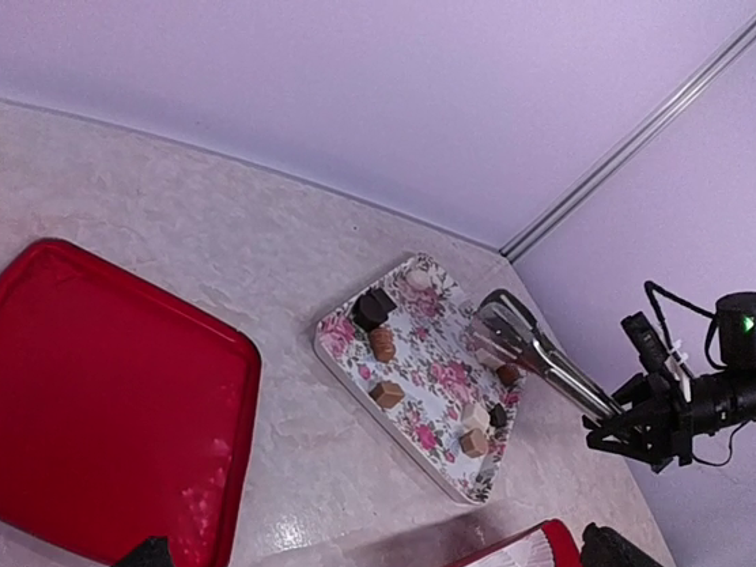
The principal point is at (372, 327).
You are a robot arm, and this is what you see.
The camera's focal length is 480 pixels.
From the gripper camera's point of view, where exactly is the red lid? Please answer with x, y, z in centimetres using the axes x right, y up, z forward. (-16.0, -4.1, 24.6)
